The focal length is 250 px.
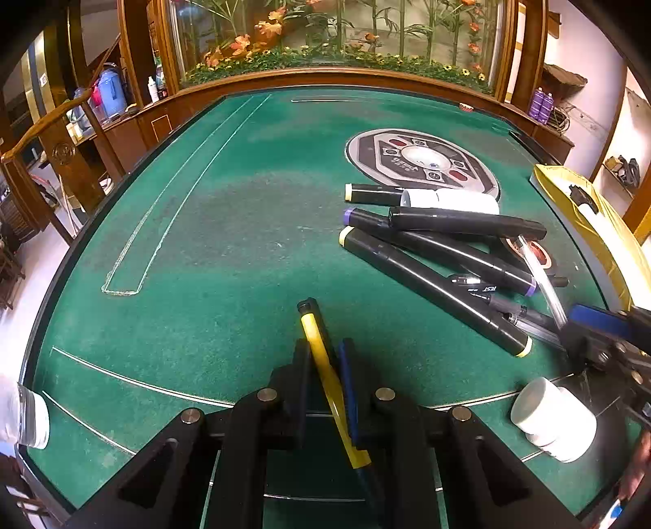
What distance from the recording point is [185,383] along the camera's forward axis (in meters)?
0.118

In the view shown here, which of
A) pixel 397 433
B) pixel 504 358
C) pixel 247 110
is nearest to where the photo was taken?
pixel 397 433

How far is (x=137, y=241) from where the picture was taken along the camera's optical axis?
0.186m

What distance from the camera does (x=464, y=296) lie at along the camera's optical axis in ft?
0.430

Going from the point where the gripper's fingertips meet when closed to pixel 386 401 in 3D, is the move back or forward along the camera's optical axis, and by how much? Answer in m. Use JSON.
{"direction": "back", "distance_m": 0.058}

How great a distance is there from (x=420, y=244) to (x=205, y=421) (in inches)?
5.92

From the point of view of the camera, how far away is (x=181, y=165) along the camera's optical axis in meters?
0.268

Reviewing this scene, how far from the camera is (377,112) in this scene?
36.2 centimetres

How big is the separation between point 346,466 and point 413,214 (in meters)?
0.149

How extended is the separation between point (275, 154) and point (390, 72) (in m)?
1.131

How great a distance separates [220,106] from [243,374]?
58.8 centimetres

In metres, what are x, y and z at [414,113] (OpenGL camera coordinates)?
(0.179, 0.323, -0.379)

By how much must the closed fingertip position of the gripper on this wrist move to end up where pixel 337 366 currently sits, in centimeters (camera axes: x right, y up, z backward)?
(0.8, -0.8, 1.2)

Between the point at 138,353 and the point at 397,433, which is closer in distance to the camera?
the point at 397,433

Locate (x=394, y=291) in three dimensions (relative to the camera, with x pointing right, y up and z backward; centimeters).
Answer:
(4.5, -0.7, -15.1)

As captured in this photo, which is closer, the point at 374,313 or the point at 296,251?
the point at 374,313

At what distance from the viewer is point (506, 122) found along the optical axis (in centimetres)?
45.9

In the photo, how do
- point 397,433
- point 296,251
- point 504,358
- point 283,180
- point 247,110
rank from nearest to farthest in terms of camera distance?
point 397,433, point 504,358, point 296,251, point 283,180, point 247,110

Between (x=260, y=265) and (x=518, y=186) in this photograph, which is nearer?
(x=260, y=265)

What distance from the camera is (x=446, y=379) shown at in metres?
0.118

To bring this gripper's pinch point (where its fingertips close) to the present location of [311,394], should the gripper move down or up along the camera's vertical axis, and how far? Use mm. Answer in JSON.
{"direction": "down", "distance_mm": 22}

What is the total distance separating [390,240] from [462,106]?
2.000 feet

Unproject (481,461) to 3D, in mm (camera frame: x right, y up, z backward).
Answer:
(46, -52, -47)

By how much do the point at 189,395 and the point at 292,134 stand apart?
1.057ft

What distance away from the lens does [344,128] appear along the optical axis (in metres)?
0.307

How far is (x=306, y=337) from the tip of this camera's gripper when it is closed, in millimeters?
10

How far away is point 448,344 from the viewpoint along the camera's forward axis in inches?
5.08
